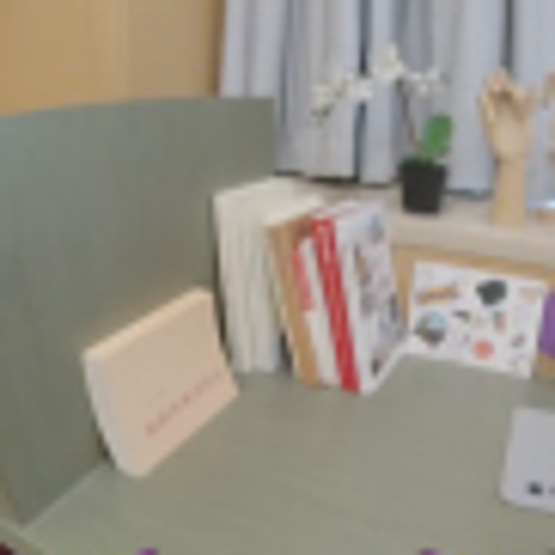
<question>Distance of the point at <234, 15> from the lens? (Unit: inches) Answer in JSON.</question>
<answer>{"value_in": 40}</answer>
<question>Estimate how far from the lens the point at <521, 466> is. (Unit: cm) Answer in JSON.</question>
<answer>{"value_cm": 54}</answer>
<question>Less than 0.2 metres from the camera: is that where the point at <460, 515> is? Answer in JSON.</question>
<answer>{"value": false}</answer>
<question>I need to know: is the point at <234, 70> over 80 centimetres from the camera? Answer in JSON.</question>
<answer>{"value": true}</answer>
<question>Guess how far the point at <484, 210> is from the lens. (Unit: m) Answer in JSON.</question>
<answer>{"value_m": 0.89}</answer>
